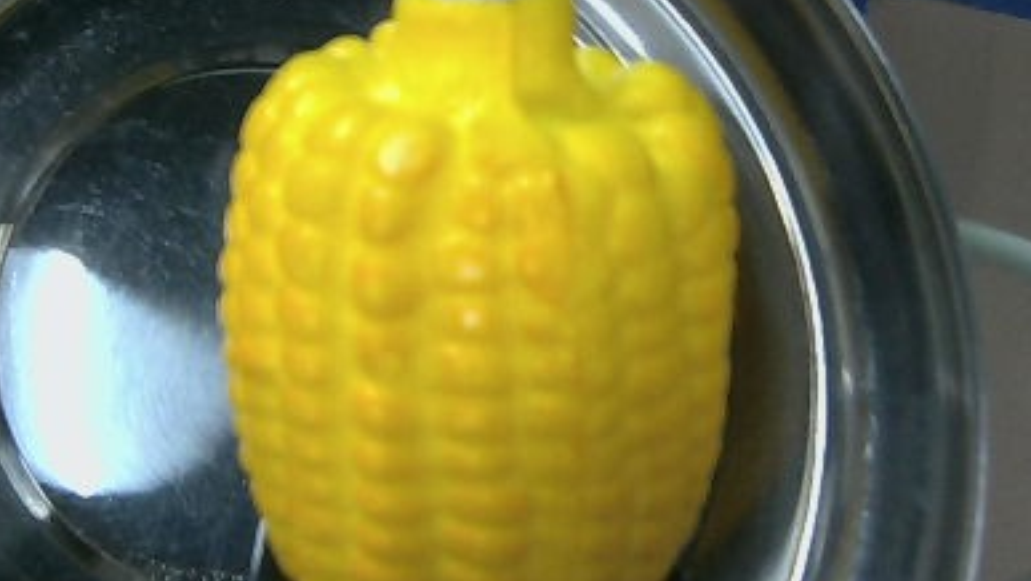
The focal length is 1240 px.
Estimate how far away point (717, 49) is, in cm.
21.3
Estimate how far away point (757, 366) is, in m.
0.22
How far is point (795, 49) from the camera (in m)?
0.20
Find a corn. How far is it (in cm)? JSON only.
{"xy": [478, 262], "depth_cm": 12.0}
